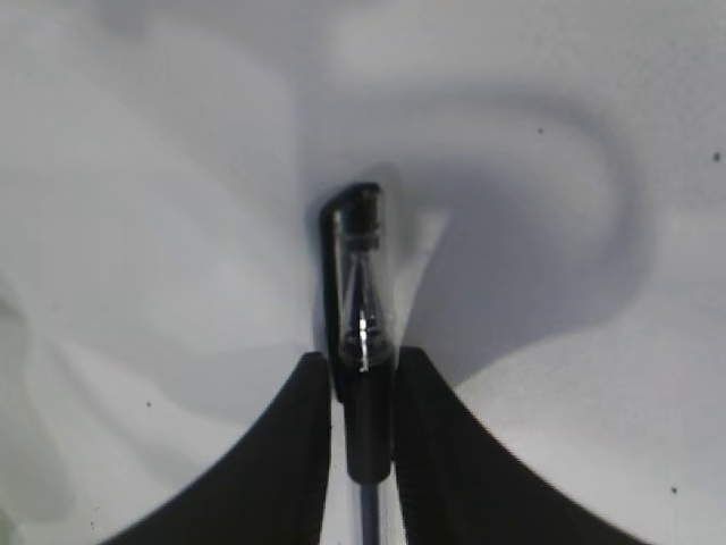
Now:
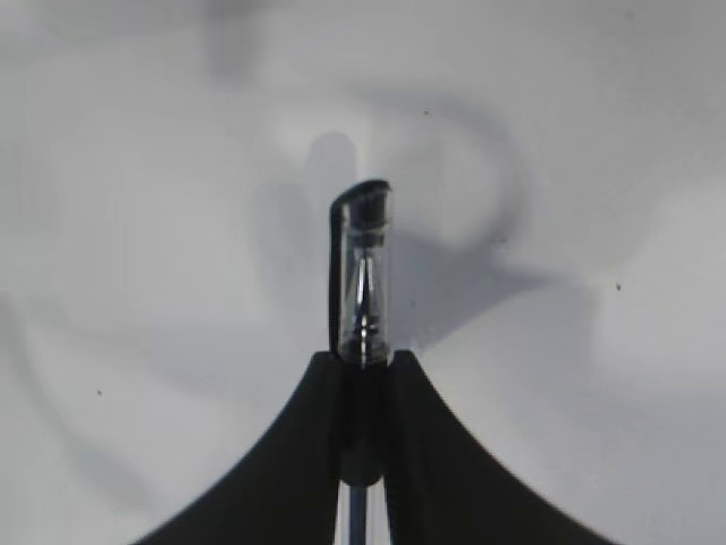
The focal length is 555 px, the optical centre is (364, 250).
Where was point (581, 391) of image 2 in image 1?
[660, 319]
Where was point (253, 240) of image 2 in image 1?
[208, 219]
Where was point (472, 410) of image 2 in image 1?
[520, 368]
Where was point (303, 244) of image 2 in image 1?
[262, 211]
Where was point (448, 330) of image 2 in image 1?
[463, 277]
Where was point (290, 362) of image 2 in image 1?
[294, 350]
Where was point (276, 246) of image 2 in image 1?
[234, 221]
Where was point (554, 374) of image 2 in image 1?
[616, 304]
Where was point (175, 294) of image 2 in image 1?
[152, 299]
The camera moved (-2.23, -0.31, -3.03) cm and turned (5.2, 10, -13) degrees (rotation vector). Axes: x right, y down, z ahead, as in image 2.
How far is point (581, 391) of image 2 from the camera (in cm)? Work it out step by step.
In image 1: (660, 319)
Lens distortion: small
Without the rotation = (660, 319) rotated by (-5.2, -10, 13) degrees = (523, 415)
Parallax in x = 523 − 581 = -58 px
Pixels from centre = 523 − 364 = 159 px
Depth = (focal length × move right − pixels from centre × move ahead) / parallax = (555 × (-2.23) − 159 × (-3.03)) / (-58) = (-1237.65 − (-481.77)) / (-58) = -755.88 / (-58) = 13.0 cm
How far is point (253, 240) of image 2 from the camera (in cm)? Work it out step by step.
In image 1: (208, 219)
Lens distortion: small
Without the rotation = (208, 219) rotated by (-5.2, -10, 13) degrees = (105, 221)
Parallax in x = 105 − 253 = -148 px
Pixels from centre = 105 − 364 = -259 px
Depth = (focal length × move right − pixels from centre × move ahead) / parallax = (555 × (-2.23) − (-259) × (-3.03)) / (-148) = (-1237.65 − 784.77) / (-148) = -2022.42 / (-148) = 13.7 cm
